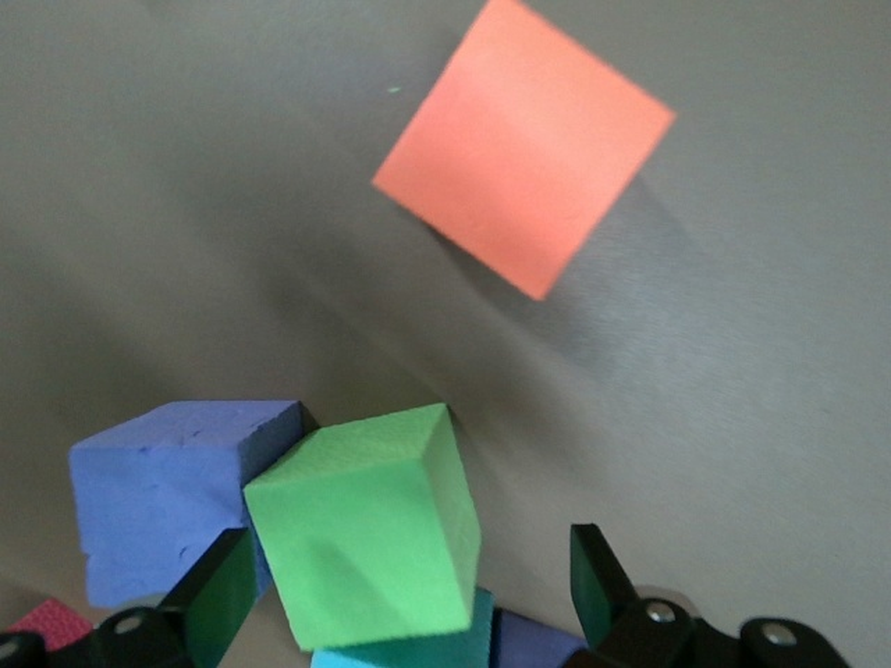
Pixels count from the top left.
### How far is the orange block near 531,135 displaced sideways from the gripper fingers?
right: 33 mm

### How much more forward travel do the fingers need to be level with the purple block near 159,480?
around 15 mm

### Where does the purple block near 159,480 sit laterally compared with the fingertips?
left: 85 mm

### Before grasping, in my camera's picture, do I need to go up or down to point straight at the orange block near 531,135?
up

### Do I correct left or right to get aligned with the green block near 364,515?
left

